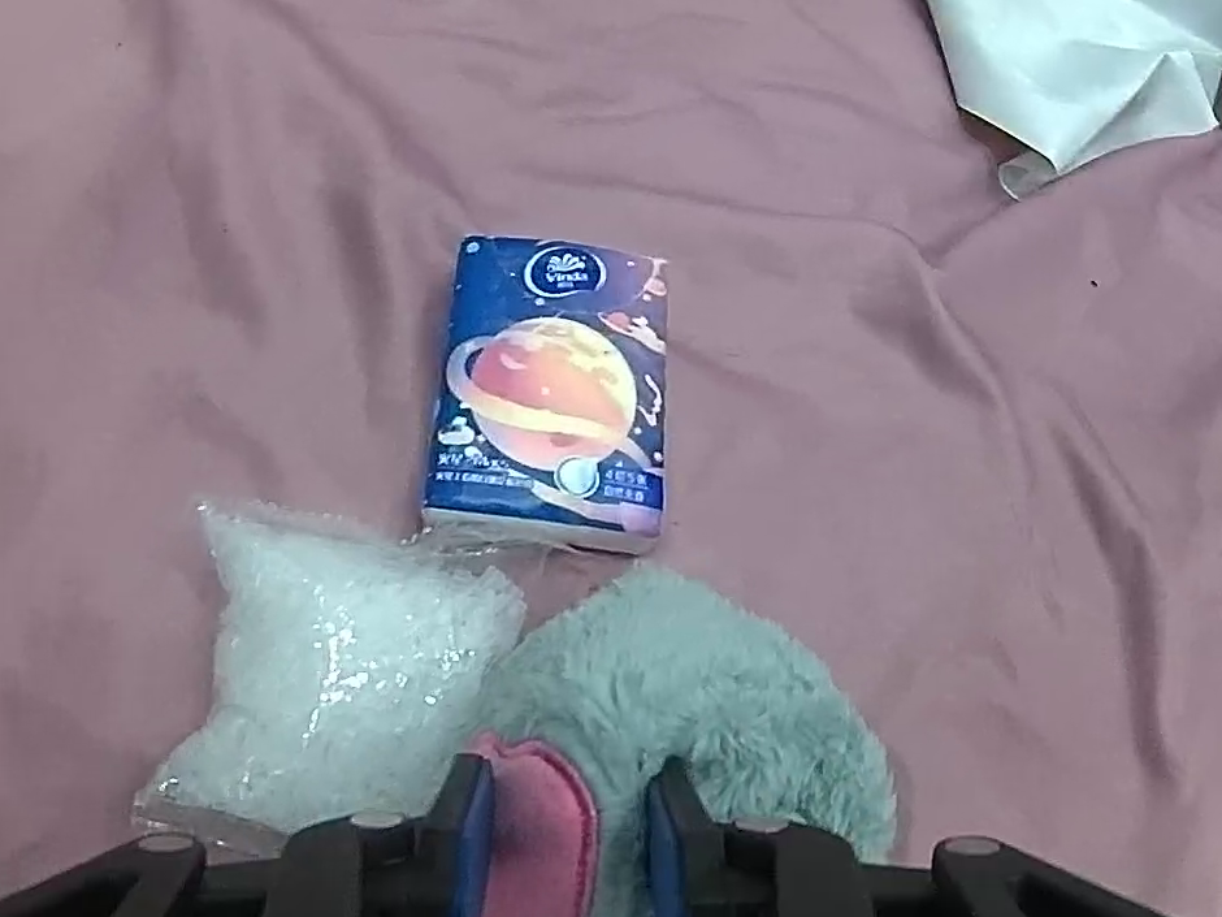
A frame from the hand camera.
Point to a fluffy grey-blue plush toy, then give the depth in centimeters.
Answer: x=713, y=699, 15.0cm
Camera-to-pink bed sheet at x=388, y=74 range?
Answer: about 25.1cm
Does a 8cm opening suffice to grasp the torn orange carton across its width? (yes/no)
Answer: no torn orange carton in this image
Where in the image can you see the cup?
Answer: not in frame
Where in the image do you see the blue tissue pack, and how far from the camera (in centimeters)?
Answer: x=550, y=399, 20.8cm
